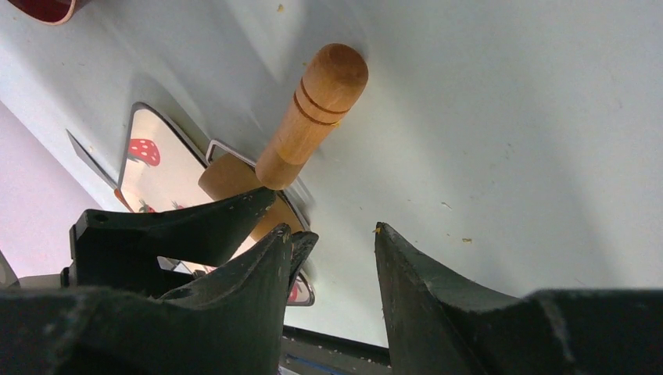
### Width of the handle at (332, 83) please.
The span of the handle at (332, 83) from edge to edge is 2.5 cm.

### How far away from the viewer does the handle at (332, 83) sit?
The handle at (332, 83) sits 15.1 cm from the camera.

